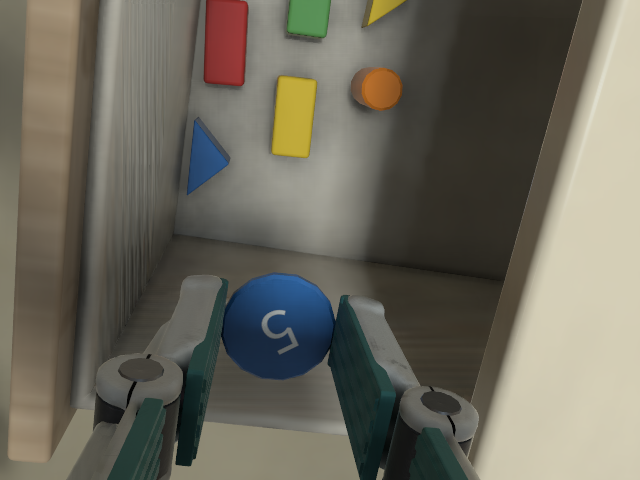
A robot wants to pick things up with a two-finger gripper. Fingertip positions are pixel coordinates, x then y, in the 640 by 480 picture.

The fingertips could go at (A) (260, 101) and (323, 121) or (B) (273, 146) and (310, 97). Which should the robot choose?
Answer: A

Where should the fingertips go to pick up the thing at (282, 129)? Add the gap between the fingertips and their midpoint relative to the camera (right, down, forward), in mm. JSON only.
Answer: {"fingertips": [[259, 111], [325, 119]], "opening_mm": 53, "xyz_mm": [-22, -99, 475]}

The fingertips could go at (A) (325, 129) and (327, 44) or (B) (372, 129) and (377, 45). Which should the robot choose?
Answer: B

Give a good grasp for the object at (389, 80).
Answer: [[366, 121], [383, 53]]

